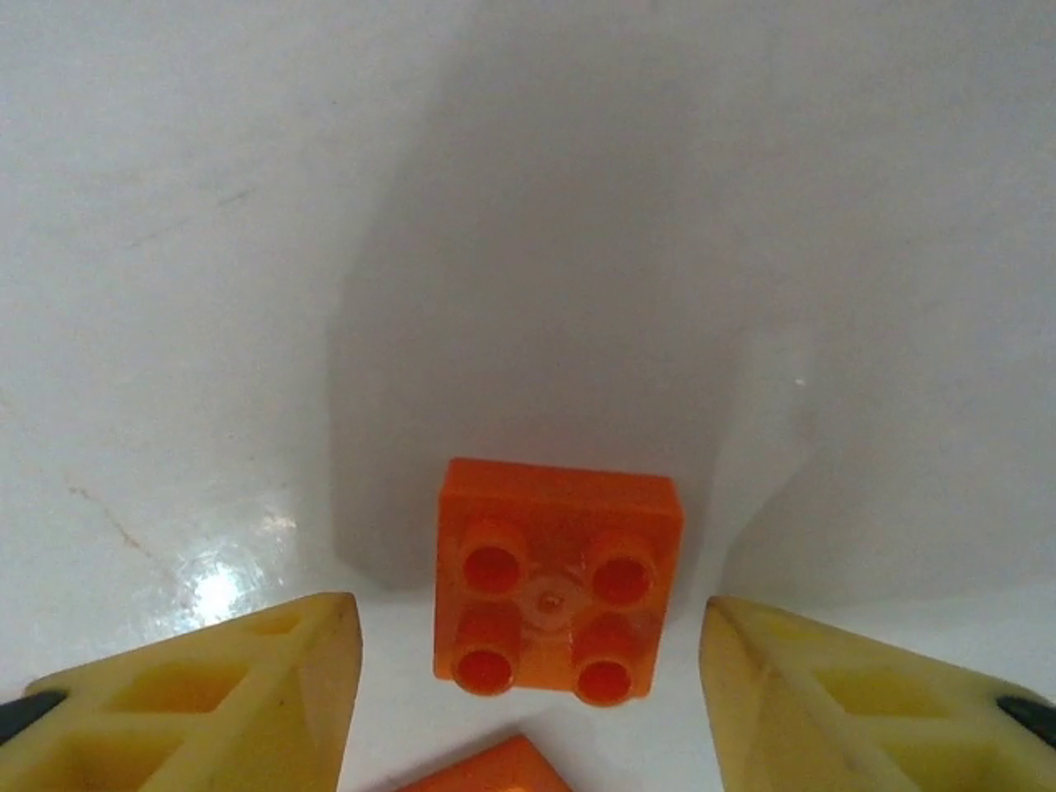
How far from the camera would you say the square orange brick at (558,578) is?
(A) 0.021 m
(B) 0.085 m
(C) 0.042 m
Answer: B
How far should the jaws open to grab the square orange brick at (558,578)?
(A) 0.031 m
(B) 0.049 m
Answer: A
